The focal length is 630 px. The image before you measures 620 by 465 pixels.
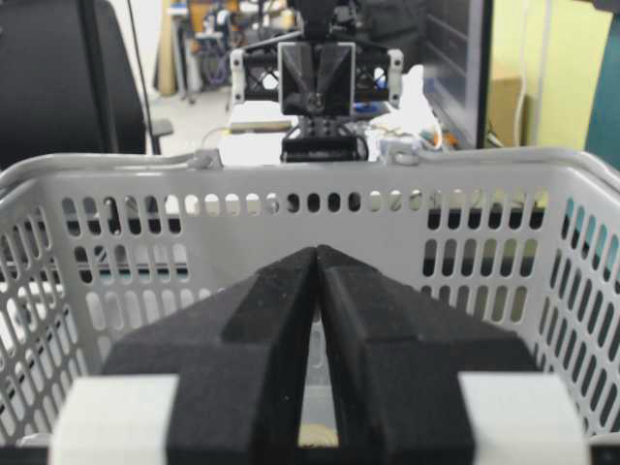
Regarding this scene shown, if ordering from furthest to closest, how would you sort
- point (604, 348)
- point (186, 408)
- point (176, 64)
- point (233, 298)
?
point (176, 64), point (604, 348), point (233, 298), point (186, 408)

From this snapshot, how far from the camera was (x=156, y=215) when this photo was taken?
38.7cm

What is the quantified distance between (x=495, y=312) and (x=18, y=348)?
0.29 meters

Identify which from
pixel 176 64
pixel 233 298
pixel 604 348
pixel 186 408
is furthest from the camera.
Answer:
pixel 176 64

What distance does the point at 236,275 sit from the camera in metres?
0.42

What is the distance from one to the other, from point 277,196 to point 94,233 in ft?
0.37

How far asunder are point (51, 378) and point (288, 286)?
0.30 metres

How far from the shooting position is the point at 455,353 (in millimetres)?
82

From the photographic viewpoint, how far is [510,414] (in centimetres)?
7.4

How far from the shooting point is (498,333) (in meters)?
0.09

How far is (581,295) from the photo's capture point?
0.36 meters

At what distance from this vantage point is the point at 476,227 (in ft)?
1.25

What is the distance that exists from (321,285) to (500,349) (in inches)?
2.31

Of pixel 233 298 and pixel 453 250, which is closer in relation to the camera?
pixel 233 298

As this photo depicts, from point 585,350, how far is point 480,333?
299 millimetres

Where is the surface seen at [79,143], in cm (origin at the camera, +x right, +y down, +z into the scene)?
(-43.8, -19.0, 122.0)

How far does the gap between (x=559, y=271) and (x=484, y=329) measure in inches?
12.62

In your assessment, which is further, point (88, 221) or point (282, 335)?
point (88, 221)

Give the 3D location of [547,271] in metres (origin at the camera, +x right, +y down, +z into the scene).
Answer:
(0.152, 0.019, 0.396)

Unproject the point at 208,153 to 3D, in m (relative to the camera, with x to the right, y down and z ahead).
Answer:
(-0.060, -0.055, 0.391)

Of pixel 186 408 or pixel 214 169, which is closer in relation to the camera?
pixel 186 408

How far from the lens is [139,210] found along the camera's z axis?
39.6cm

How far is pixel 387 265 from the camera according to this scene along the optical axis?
1.349ft
